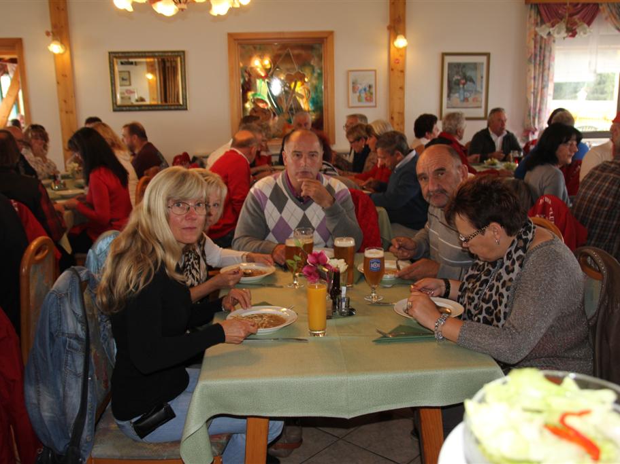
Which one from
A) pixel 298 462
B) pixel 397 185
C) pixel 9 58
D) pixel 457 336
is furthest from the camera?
pixel 9 58

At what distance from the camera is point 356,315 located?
185 cm

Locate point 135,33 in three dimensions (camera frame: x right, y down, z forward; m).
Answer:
(-2.45, -2.80, 7.87)

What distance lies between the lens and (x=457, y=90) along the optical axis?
8207 millimetres

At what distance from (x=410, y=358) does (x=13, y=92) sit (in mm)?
11525

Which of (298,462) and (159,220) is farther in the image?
(298,462)

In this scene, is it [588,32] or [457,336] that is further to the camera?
[588,32]

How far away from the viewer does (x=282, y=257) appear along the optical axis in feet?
8.24

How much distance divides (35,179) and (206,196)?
7.89ft

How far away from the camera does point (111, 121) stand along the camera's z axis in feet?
26.6

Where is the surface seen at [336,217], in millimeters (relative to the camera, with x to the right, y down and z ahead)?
(129, -73, 2706)

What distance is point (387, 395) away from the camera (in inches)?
56.8

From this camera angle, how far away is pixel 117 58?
26.1ft

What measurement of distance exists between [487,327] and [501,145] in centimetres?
661

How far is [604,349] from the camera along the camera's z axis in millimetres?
1650

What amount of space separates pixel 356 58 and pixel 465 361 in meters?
7.13

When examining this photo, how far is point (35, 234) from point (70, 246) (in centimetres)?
120

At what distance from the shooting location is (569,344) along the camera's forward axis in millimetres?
1717

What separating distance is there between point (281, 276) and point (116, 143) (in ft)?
11.6

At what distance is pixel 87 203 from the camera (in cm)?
444

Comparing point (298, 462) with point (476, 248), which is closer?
point (476, 248)

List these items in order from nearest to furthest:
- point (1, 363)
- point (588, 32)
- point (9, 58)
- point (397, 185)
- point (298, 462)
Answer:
point (1, 363)
point (298, 462)
point (397, 185)
point (588, 32)
point (9, 58)

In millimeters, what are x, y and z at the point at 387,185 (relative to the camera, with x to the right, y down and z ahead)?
(657, -398, 4721)
